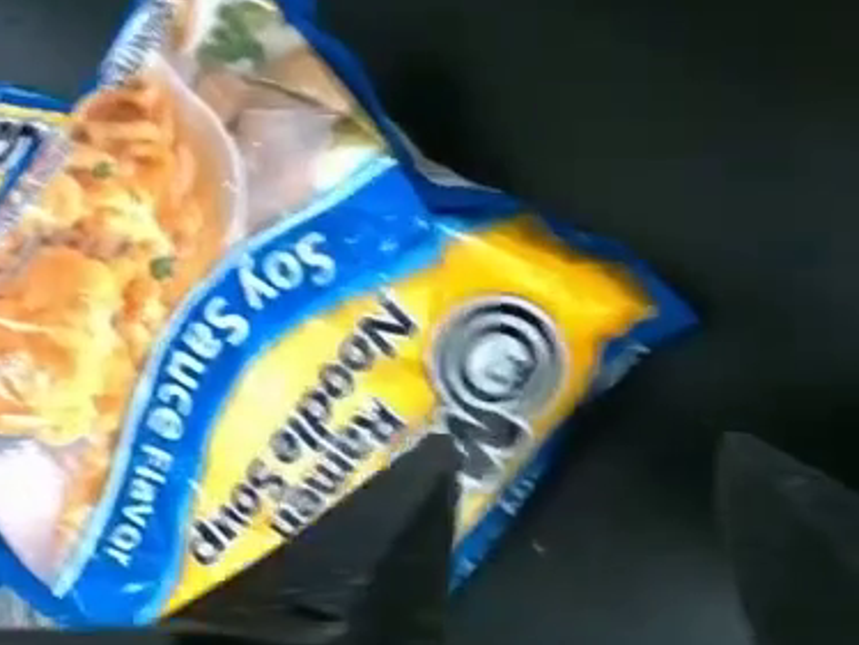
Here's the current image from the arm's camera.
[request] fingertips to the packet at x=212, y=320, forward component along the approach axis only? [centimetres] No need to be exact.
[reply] The packet at x=212, y=320 is 3 cm ahead.
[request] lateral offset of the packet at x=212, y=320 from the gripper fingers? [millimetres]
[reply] 67 mm to the left, more or less.
